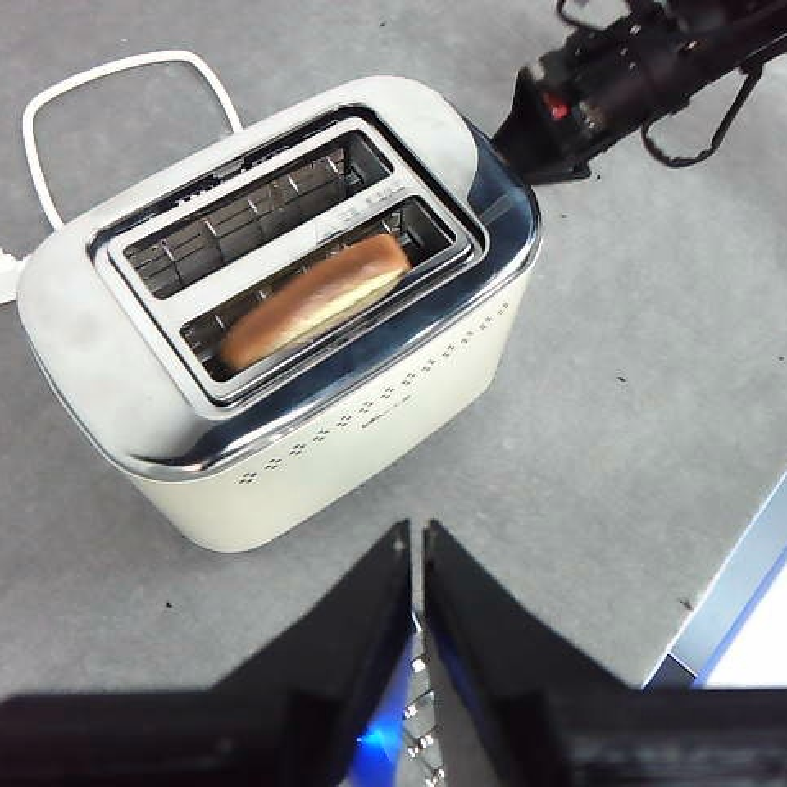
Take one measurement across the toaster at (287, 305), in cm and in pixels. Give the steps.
True size ≈ 24.2 cm
Edges: (86, 434), (506, 167)
Apparent size = √((506 - 86)² + (434 - 167)²) = 498 px
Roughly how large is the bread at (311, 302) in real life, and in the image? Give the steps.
True size ≈ 9.7 cm
Edges: (221, 358), (400, 248)
Apparent size = √((400 - 221)² + (358 - 248)²) = 210 px
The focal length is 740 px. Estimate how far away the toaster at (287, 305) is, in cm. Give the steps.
Distance from the camera = focal length · true size / apparent size = 740 · 24.2 / 498 = 36.0 cm
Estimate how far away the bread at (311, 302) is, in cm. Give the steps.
Distance from the camera = focal length · true size / apparent size = 740 · 9.7 / 210 = 34.2 cm
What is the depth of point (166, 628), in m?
0.459
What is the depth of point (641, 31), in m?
0.429
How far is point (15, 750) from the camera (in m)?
0.052
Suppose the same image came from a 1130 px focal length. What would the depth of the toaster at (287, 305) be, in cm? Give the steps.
Distance from the camera = focal length · true size / apparent size = 1130 · 24.2 / 498 = 54.9 cm
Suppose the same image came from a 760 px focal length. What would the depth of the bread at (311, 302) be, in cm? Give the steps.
Distance from the camera = focal length · true size / apparent size = 760 · 9.7 / 210 = 35.1 cm
